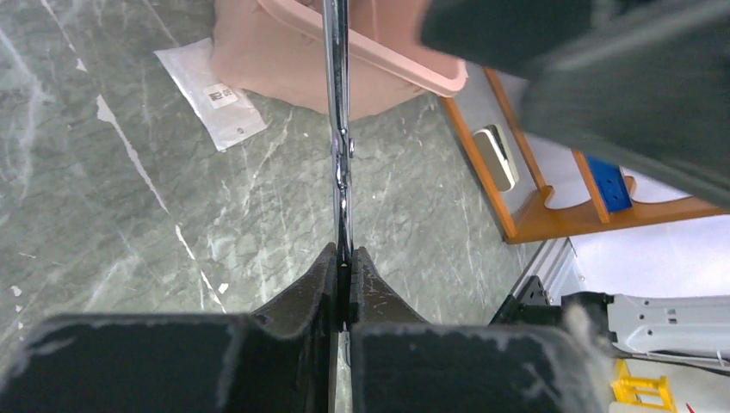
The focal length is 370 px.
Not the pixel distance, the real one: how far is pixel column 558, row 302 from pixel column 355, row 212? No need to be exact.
around 0.50 m
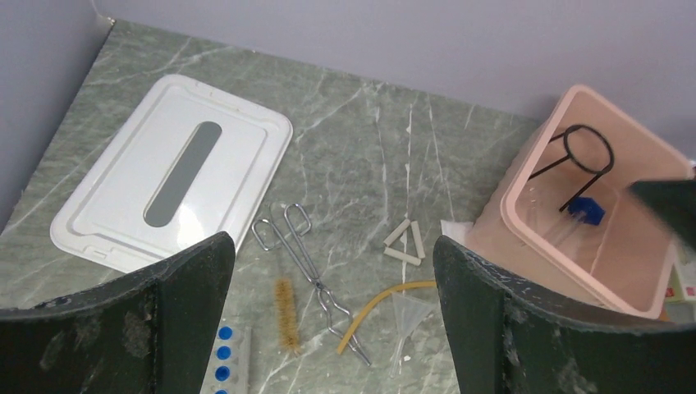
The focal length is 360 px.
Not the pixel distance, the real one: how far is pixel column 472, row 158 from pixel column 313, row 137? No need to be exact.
around 0.27 m
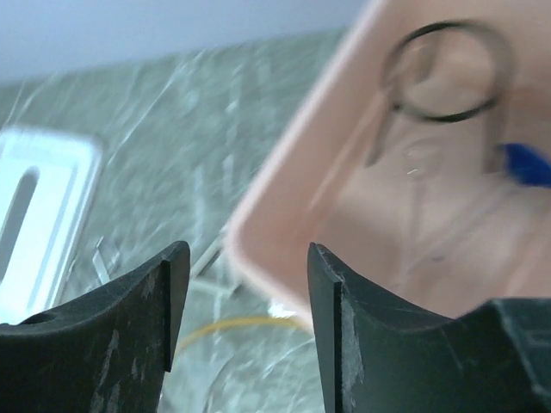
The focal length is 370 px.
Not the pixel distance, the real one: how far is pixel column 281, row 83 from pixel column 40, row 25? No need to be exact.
around 0.33 m
